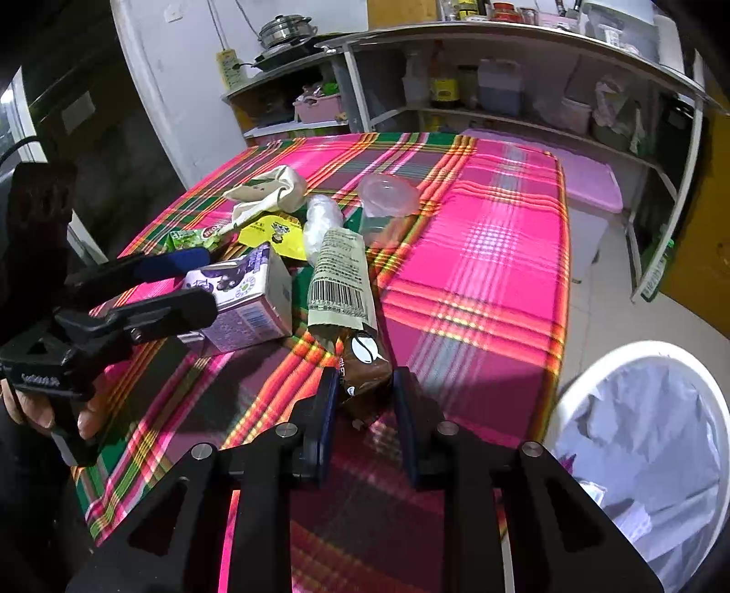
Determine whether the spot at pixel (250, 269) or the long coffee wrapper near (365, 360) is closer to the camera.
The long coffee wrapper near (365, 360)
Determine whether the spot at pixel (284, 99) or the spot at pixel (338, 414) is closer to the camera.
The spot at pixel (338, 414)
Determine whether the spot at pixel (411, 245) or the spot at pixel (370, 396) is closer to the camera.
The spot at pixel (370, 396)
How far away from the viewer does the spot at pixel (349, 321) sit? A rough figure will do.
Around 12 centimetres
How far is the long coffee wrapper near (365, 360) located from the spot at pixel (244, 436)? A rough figure will do.
Around 8 centimetres
Between the spot at pixel (411, 245) and the spot at pixel (370, 396), what's the distance? A rough figure will do.
Around 11 centimetres
Estimate depth: the spot at pixel (244, 436). A rough figure will do.
Around 12 centimetres
